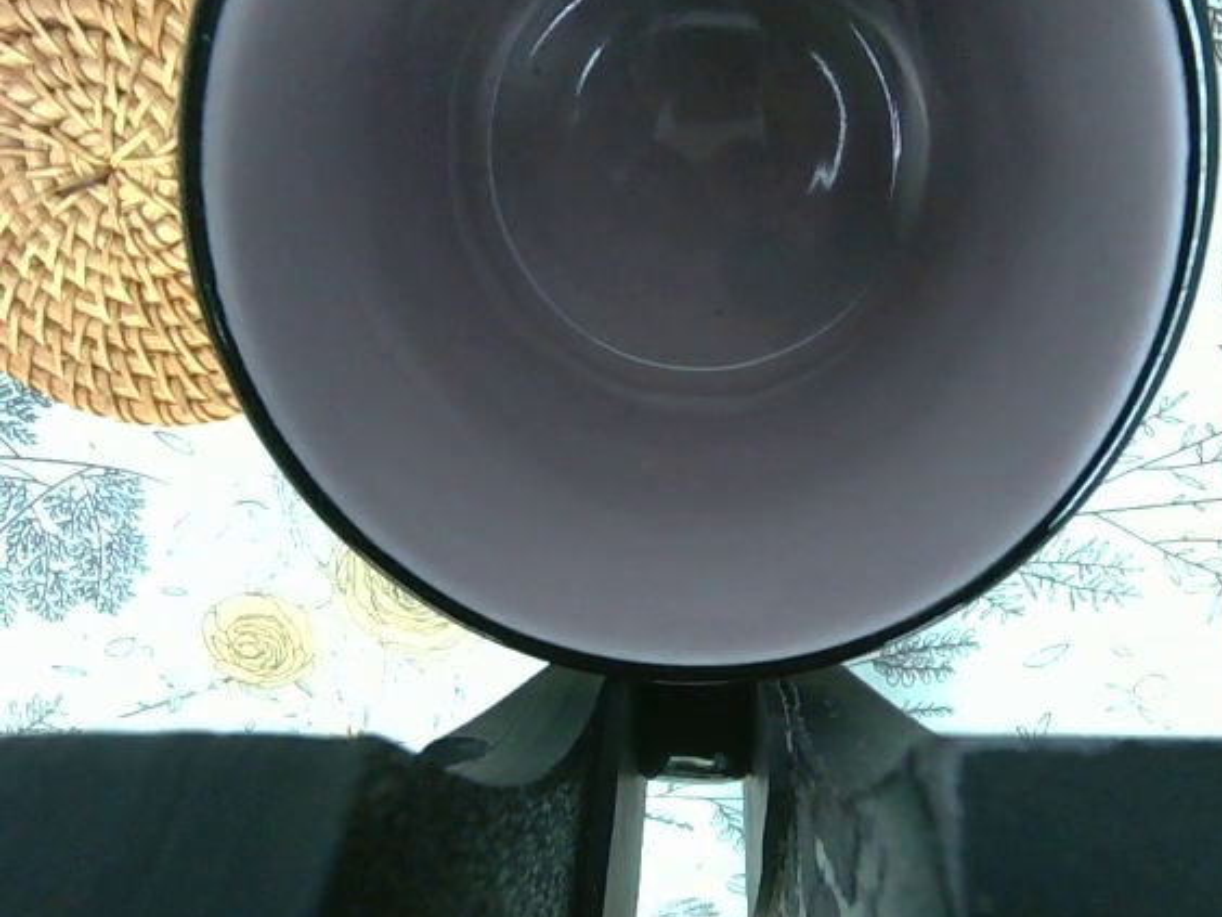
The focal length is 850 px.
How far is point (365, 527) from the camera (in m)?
0.081
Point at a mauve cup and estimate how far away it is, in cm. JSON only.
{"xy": [696, 311], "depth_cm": 14.9}
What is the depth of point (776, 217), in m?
0.145
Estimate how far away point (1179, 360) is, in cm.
17.7
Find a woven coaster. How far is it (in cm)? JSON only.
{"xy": [102, 332], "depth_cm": 16.6}
